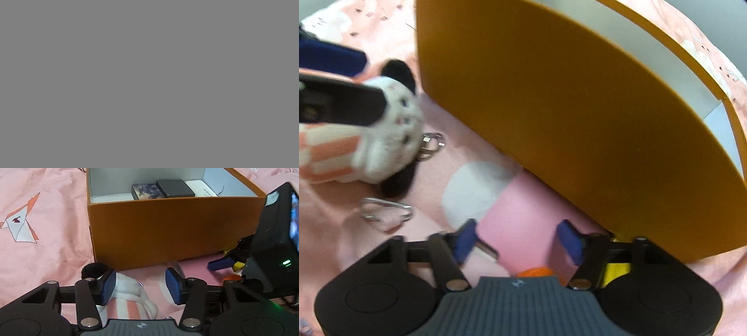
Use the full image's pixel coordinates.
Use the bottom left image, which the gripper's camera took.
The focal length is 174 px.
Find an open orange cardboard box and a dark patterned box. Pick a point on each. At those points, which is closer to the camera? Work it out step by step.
Open orange cardboard box: pixel (170, 228), depth ~ 21.2 cm
Dark patterned box: pixel (144, 191), depth ~ 35.1 cm
Compare the depths: 21.2 < 35.1
Closer to the camera: open orange cardboard box
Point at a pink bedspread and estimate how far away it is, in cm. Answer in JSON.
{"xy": [24, 186], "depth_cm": 32.6}
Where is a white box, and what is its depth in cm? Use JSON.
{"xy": [201, 187], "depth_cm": 38.3}
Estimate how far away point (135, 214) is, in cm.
18.4
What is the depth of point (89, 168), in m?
0.314
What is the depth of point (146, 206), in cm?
18.0
